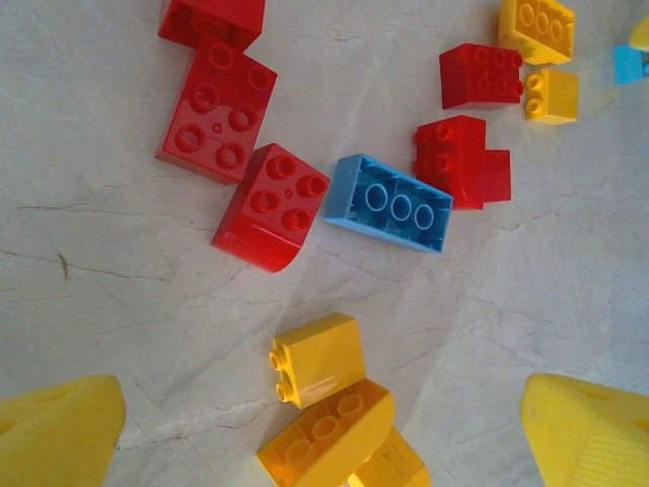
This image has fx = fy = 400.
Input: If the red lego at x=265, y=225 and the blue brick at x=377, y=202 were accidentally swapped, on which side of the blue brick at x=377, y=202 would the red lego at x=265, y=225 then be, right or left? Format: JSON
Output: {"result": "right"}
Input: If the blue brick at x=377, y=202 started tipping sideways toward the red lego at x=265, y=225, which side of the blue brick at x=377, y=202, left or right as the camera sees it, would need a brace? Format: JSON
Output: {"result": "left"}
